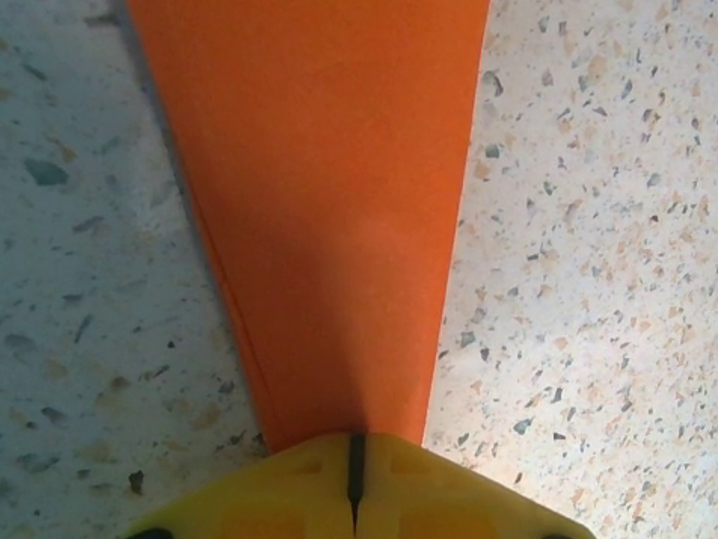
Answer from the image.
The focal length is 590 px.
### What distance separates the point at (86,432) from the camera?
about 7.4 centimeters

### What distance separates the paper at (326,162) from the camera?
about 7.7 centimeters

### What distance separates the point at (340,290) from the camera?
about 8.3 centimeters

